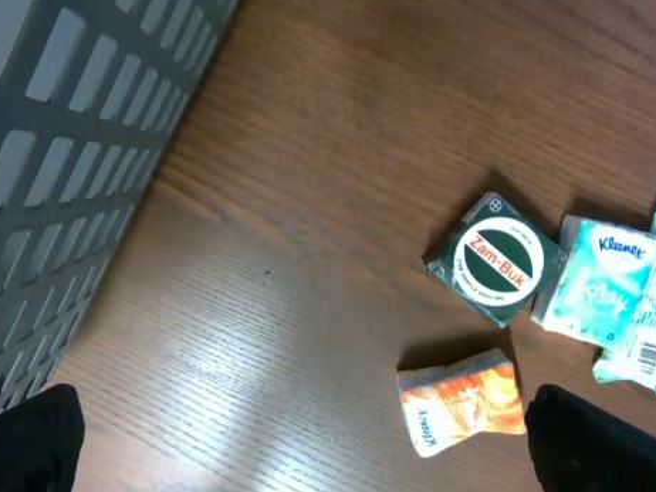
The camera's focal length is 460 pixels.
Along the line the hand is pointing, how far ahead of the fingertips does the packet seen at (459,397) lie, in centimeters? About 14.8 centimeters
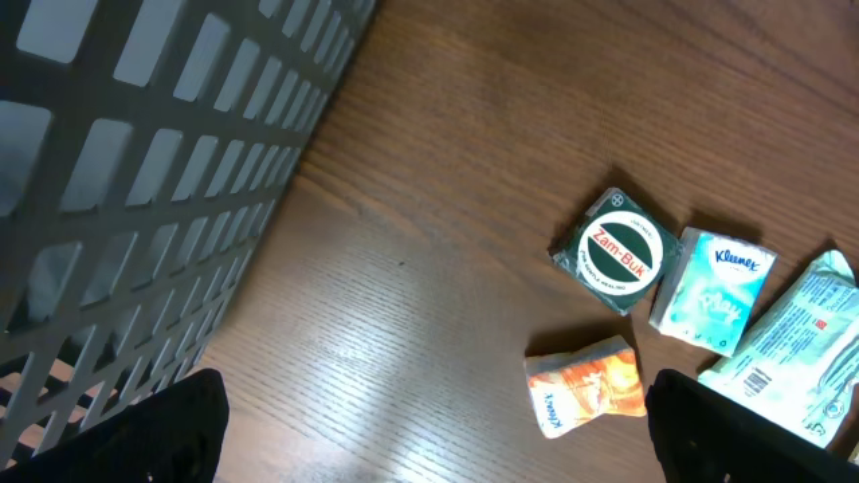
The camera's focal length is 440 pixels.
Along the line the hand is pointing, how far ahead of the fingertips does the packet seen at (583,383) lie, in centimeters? About 14.8 centimeters
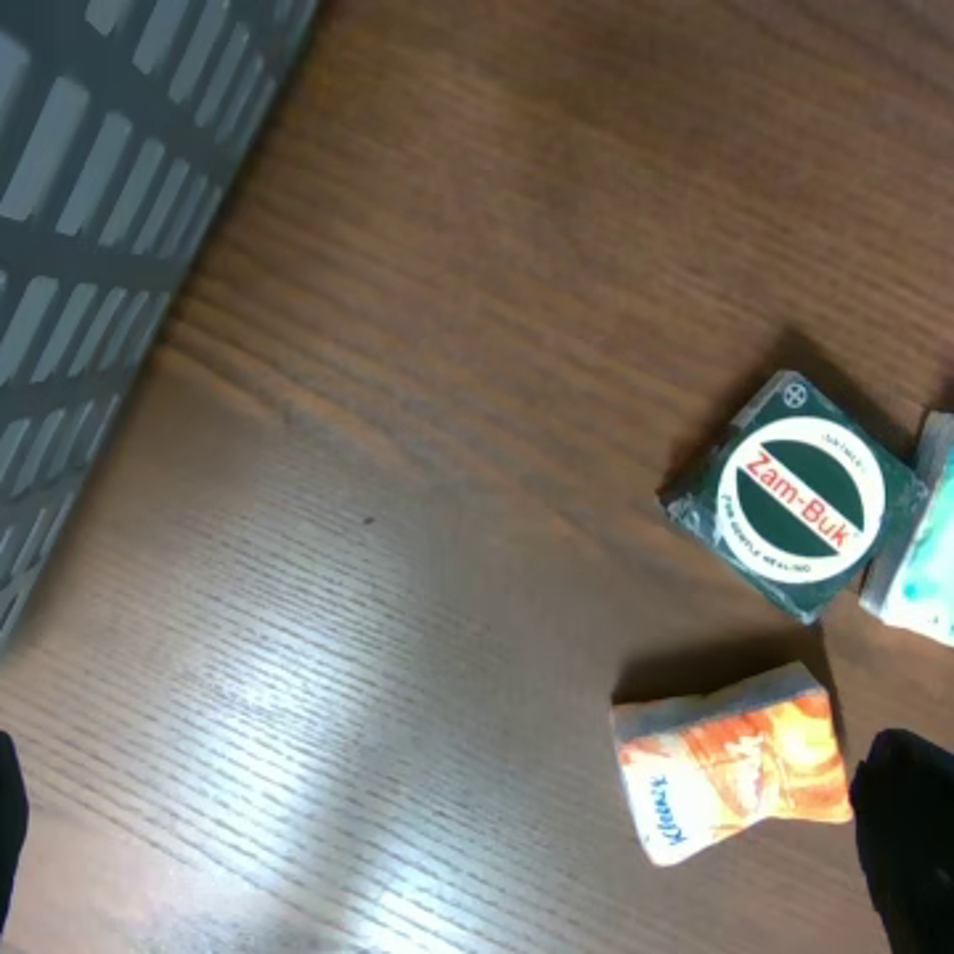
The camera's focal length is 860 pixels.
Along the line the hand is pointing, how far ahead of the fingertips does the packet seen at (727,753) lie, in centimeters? About 14.8 centimeters
